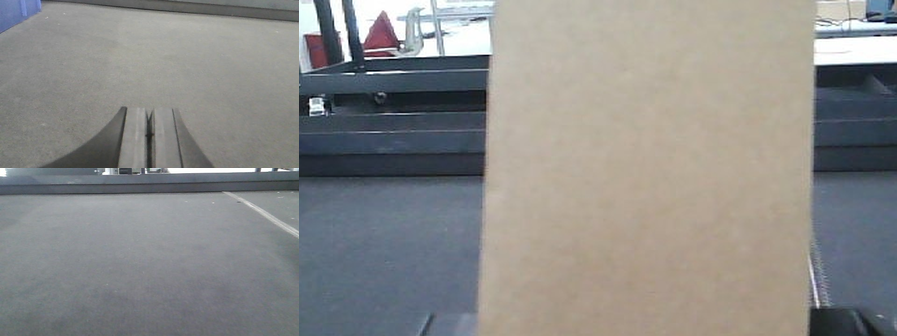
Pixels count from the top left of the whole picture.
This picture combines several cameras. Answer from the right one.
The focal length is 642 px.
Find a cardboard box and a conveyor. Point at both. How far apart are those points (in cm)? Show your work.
Cardboard box: pixel (647, 146), depth ≈ 9.2 cm
Conveyor: pixel (335, 251), depth ≈ 82.9 cm
Gap across the image ≈ 39.6 cm
Depth gap = 82.9 - 9.2 = 73.7 cm
Total distance = √(gap across the image² + depth gap²) = √(39.6² + 73.7²) = 83.7 cm
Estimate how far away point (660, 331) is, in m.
0.09
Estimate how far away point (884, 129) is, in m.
0.99
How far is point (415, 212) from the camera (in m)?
0.95
